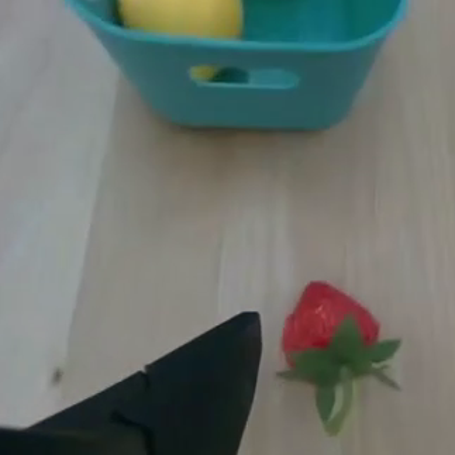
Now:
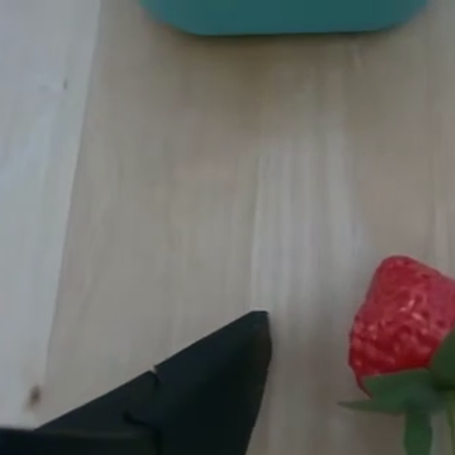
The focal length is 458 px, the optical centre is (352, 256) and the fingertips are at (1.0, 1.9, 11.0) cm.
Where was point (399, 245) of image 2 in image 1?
[321, 275]
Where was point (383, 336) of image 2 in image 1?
[302, 328]
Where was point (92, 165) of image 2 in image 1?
[104, 213]
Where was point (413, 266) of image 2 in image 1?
[325, 287]
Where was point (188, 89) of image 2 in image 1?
[177, 164]
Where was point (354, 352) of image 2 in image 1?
[284, 338]
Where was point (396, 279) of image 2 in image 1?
[314, 294]
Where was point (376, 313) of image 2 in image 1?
[299, 314]
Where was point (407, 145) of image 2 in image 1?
[330, 208]
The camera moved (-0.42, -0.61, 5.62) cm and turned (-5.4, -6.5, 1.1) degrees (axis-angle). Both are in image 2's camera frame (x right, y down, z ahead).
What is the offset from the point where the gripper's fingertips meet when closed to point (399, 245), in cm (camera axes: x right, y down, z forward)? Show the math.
In image 1: (321, 275)
Lens distortion: small
Corrected for the turn = (321, 275) rotated by (5.4, 6.5, -1.1) degrees = (373, 232)
Shift in x = 373 − 399 = -26 px
Pixels from centre = 373 − 352 = 21 px
Depth = (focal length × move right − pixels from centre × move ahead) ÷ shift = (458 × (-0.42) − 21 × 5.62) ÷ (-26) = (-192.36 − 118.02) ÷ (-26) = -310.38 ÷ (-26) = 11.9 cm
Right of the camera = (x − centre x) × depth ÷ focal length = (399 − 352) × 11.9 ÷ 458 = 1.2 cm
Down from the camera = (y − centre y) × depth ÷ focal length = (245 − 256) × 11.9 ÷ 458 = -0.3 cm
From the fingertips = (right, down, depth) − fingertips = (1.2, -0.3, 11.9) − (1.0, 1.9, 11.0) = (0.2, -2.2, 0.9) cm
Would closing now pinch that exact spot? no
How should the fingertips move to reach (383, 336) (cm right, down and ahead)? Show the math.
In image 1: (302, 328)
Lens distortion: small
Corrected for the turn = (302, 328) rotated by (5.4, 6.5, -1.1) degrees = (355, 284)
Shift in y = 284 − 336 = -52 px
Pixels from centre = 284 − 256 = 28 px
Depth = (focal length × move down − pixels from centre × move ahead) ÷ shift = (458 × (-0.61) − 28 × 5.62) ÷ (-52) = (-279.38 − 157.36) ÷ (-52) = -436.74 ÷ (-52) = 8.4 cm
Right of the camera = (x − centre x) × depth ÷ focal length = (383 − 352) × 8.4 ÷ 458 = 0.6 cm
Down from the camera = (y − centre y) × depth ÷ focal length = (336 − 256) × 8.4 ÷ 458 = 1.5 cm
From the fingertips = (right, down, depth) − fingertips = (0.6, 1.5, 8.4) − (1.0, 1.9, 11.0) = (-0.4, -0.4, -2.6) cm
Would closing now pinch that exact spot? maybe
